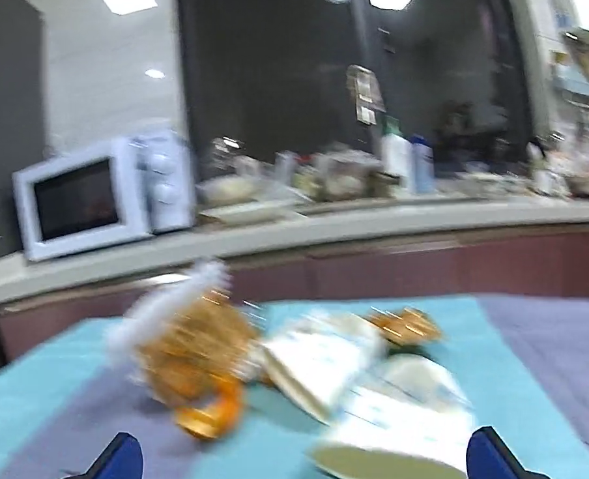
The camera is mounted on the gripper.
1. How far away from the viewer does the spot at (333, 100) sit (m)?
1.43
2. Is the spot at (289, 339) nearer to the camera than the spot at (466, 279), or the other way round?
spot at (289, 339)
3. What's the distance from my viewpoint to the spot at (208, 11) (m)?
1.33
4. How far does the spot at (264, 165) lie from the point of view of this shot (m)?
1.41
